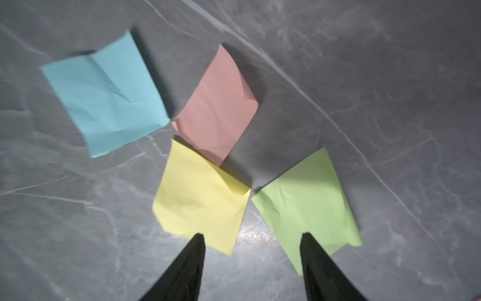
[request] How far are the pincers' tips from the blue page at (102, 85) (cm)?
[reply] 16.9
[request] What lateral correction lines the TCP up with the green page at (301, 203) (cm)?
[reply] right by 4.5
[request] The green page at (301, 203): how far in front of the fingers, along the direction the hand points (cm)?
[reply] 4.4
